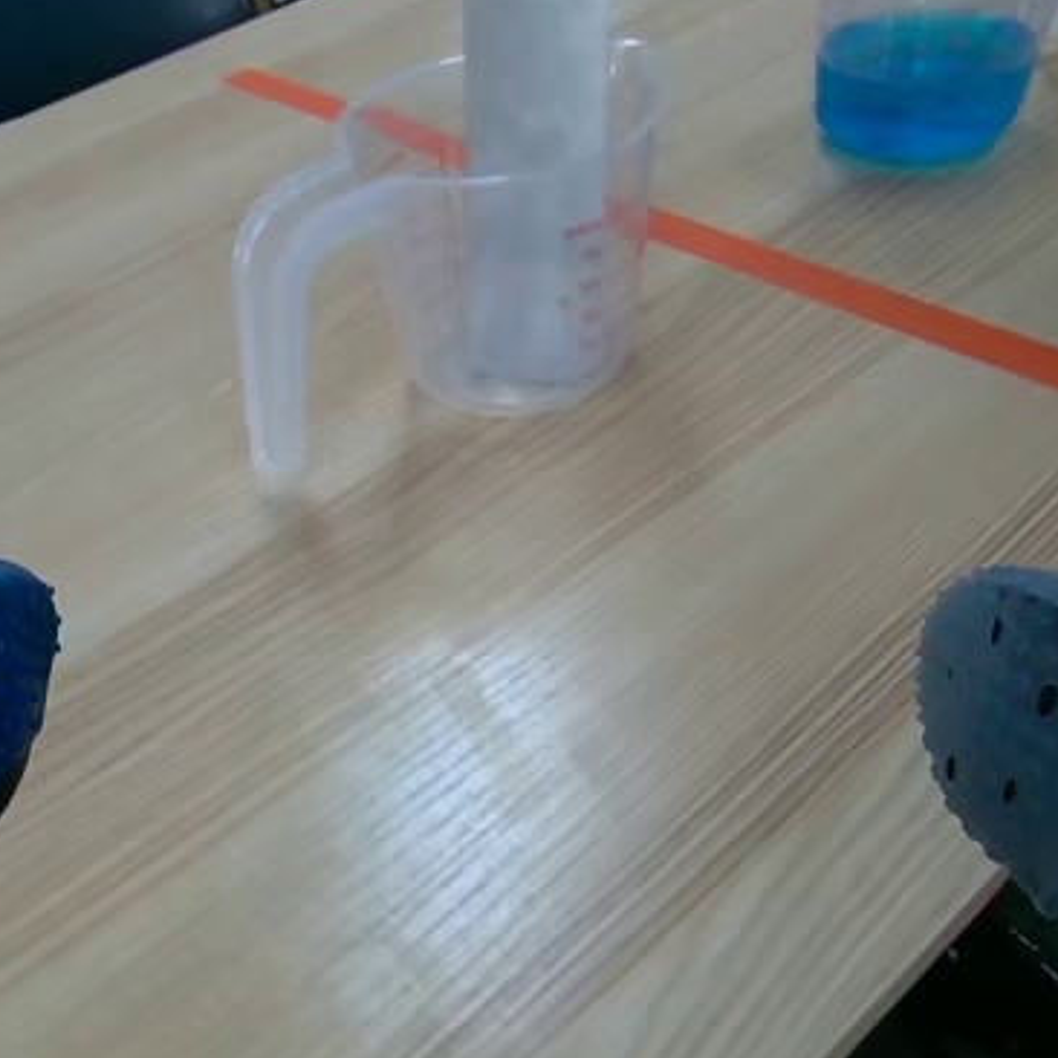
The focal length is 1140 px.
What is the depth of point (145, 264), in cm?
47.0
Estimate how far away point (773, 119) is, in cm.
48.4
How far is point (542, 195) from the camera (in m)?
0.291
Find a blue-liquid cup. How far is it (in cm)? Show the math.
Pixel: (938, 4)
Edge pixels: (822, 34), (1042, 45)
Apparent size = √((1042 - 822)² + (45 - 34)²) = 220 px
Actual size ≈ 7.7 cm
Depth = focal length × actual size / apparent size = 1140 × 7.7 / 220 = 39.9 cm
